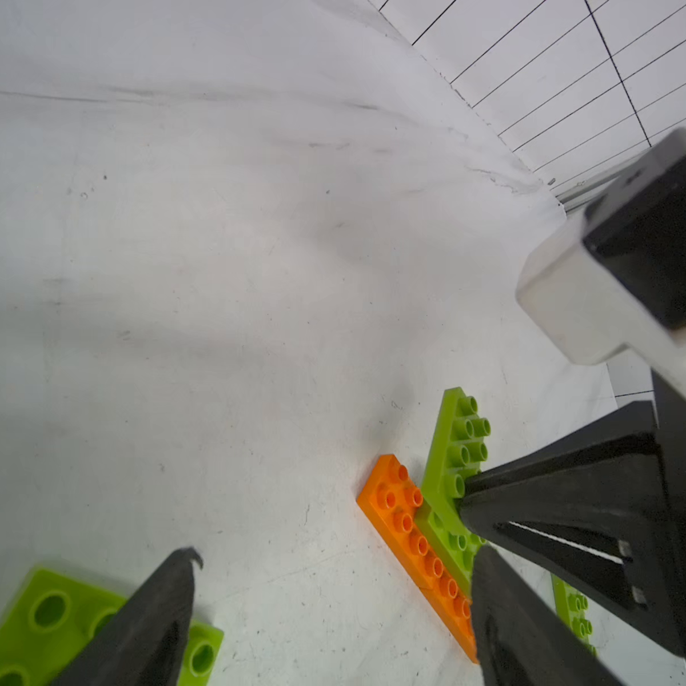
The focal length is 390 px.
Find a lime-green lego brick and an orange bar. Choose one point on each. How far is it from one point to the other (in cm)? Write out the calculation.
Lime-green lego brick: at (457, 453), depth ≈ 18.8 cm
Orange bar: at (388, 501), depth ≈ 20.3 cm
Difference across the image ≈ 4.1 cm
Depth difference = 20.3 - 18.8 = 1.5 cm
Distance = √(difference across the image² + depth difference²) = √(4.1² + 1.5²) = 4.4 cm
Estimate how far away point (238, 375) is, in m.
0.17
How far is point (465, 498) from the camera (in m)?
0.17
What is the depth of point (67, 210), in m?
0.14
